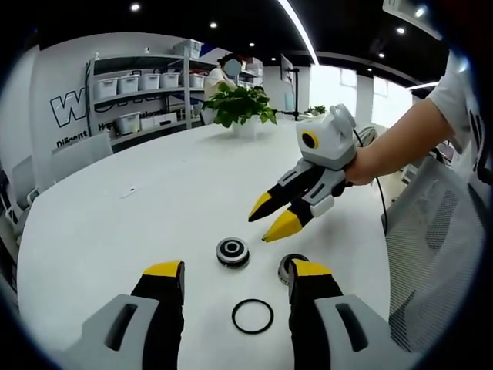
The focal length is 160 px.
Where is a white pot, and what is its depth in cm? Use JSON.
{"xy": [247, 130], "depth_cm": 81.9}
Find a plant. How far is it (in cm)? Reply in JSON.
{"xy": [236, 104], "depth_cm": 72.5}
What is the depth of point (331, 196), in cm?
17.4
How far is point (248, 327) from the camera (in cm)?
12.5
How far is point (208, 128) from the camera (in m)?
1.176
